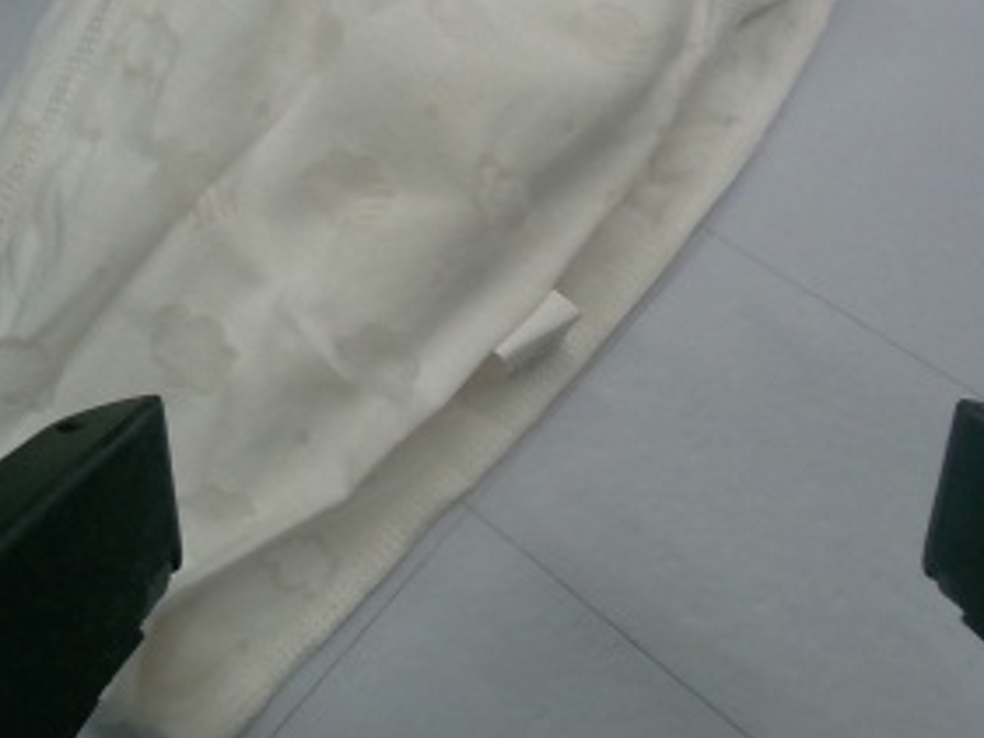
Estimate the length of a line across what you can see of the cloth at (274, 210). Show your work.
Physical size: about 12.9 cm
Endpoints: (32, 45), (550, 398)
Size in pixels = sqrt((550 - 32)^2 + (398 - 45)^2) = 627 px
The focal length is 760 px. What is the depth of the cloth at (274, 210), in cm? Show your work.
Depth = focal length * physical size / size in pixels = 760 * 12.9 / 627 = 15.6 cm
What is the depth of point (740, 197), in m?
0.193
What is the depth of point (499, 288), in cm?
15.5
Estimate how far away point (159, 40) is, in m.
0.145
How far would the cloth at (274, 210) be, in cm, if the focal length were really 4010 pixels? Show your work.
Depth = focal length * physical size / size in pixels = 4010 * 12.9 / 627 = 82.5 cm
